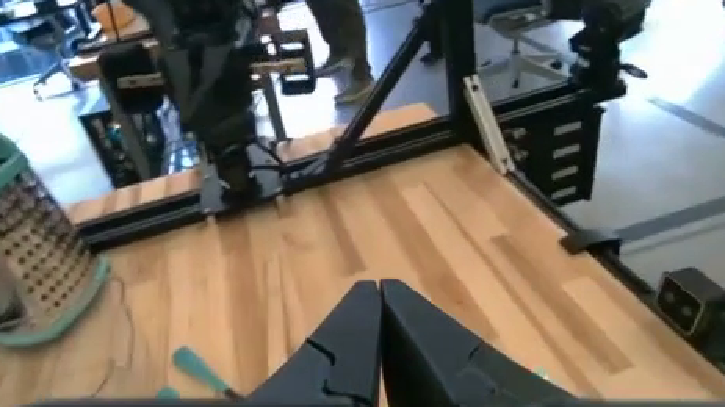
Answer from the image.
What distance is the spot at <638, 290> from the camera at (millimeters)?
Roughly 508 millimeters.

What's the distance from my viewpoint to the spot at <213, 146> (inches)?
Roughly 27.6 inches.

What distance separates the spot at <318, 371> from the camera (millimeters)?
Roughly 65 millimeters.

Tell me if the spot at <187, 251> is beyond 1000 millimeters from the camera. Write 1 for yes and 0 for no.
0

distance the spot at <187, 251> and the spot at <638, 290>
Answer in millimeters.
Roughly 543 millimeters.

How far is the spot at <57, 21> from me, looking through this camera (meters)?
Roughly 3.360 meters.

